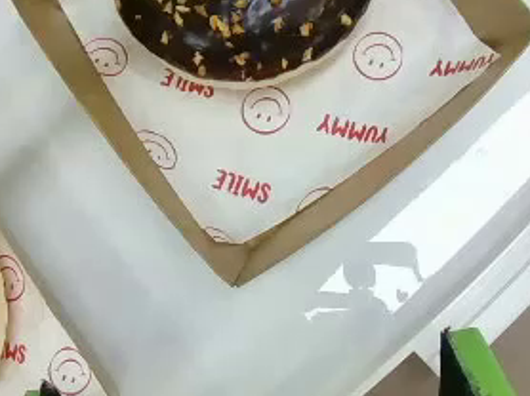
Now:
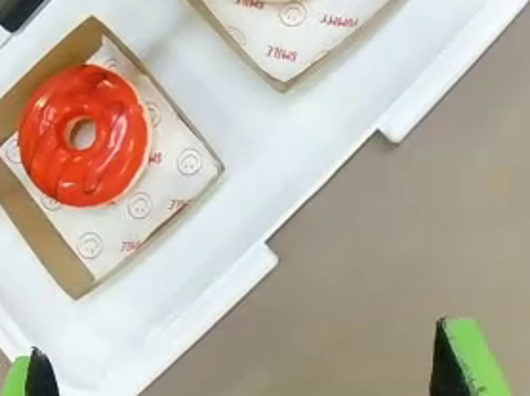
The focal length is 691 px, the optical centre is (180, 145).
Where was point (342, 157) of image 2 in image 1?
[340, 394]
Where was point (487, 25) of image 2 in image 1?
out of view
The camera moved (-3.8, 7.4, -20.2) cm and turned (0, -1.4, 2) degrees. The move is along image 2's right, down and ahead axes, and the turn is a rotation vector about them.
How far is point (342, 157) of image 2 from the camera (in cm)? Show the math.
In image 1: (340, 394)
Lens distortion: too large to triangulate
Estimated depth ≈ 41.6 cm
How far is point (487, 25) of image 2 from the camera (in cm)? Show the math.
In image 1: out of view, so can't triangulate
Estimated depth ≈ 39.4 cm
